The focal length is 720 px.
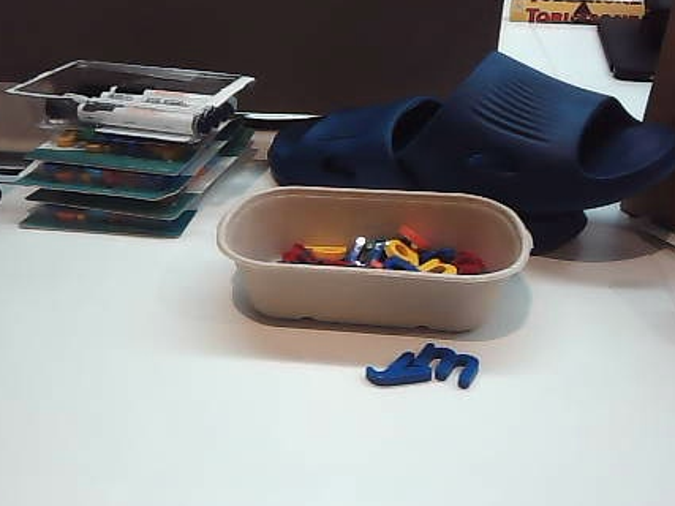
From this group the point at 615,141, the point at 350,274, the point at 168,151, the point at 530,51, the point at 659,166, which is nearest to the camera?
the point at 350,274

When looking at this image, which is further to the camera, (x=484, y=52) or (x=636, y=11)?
(x=636, y=11)

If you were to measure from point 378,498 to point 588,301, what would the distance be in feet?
0.730

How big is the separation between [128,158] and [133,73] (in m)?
0.114

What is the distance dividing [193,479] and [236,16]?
493 millimetres

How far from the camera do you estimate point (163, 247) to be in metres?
0.532

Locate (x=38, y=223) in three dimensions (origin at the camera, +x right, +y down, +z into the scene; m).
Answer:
(-0.236, -0.023, 0.564)

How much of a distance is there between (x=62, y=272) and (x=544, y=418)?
33.4 centimetres

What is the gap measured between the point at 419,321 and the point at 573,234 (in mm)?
165

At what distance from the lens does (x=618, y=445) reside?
357mm

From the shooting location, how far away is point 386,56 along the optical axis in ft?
2.331

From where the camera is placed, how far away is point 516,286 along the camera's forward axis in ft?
1.602

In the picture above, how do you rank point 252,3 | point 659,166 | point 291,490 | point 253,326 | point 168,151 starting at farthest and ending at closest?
point 252,3 → point 168,151 → point 659,166 → point 253,326 → point 291,490

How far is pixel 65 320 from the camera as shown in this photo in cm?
44.8

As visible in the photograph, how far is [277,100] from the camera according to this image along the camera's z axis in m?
0.736

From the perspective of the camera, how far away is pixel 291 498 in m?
0.323

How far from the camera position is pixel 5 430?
36.0 cm

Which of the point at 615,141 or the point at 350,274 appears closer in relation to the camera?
the point at 350,274

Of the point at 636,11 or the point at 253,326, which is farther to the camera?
the point at 636,11

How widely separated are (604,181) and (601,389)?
0.493ft

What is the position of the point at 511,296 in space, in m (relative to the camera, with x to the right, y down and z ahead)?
(0.115, 0.029, 0.478)

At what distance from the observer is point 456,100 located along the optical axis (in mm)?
513

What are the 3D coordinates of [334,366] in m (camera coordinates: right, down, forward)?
(-0.002, 0.065, 0.410)
